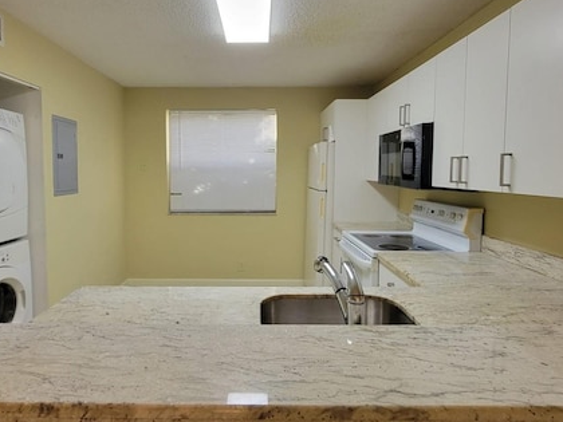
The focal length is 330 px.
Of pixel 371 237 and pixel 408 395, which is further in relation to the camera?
pixel 371 237

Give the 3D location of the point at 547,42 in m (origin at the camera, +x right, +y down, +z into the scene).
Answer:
(0.95, -0.62, 1.24)

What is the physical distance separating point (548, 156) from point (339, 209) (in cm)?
201

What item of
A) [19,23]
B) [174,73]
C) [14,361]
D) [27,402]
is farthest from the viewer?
[174,73]

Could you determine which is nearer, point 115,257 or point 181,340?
point 181,340

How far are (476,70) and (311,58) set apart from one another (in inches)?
61.4

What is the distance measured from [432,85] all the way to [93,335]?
7.15 feet

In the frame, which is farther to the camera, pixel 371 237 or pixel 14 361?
pixel 371 237

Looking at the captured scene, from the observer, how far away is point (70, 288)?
2.80 meters

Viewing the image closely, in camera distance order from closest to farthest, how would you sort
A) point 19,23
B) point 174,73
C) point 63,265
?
point 19,23, point 63,265, point 174,73

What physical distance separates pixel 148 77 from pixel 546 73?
3328mm

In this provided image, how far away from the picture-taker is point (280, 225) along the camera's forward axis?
417 cm

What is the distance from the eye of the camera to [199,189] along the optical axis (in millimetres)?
4085

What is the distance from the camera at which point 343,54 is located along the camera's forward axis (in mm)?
2786

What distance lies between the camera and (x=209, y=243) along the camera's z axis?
162 inches

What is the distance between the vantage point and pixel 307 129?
4007 millimetres

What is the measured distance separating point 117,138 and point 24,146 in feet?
4.94

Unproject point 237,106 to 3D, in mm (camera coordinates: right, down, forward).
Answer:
(-555, -1293, 3902)

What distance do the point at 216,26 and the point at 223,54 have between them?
563 mm

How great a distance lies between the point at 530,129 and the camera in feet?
4.41

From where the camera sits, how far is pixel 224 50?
2598 millimetres

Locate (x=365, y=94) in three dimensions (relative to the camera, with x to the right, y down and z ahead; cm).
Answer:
(97, -141, 394)

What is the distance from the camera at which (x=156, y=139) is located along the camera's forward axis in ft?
12.8
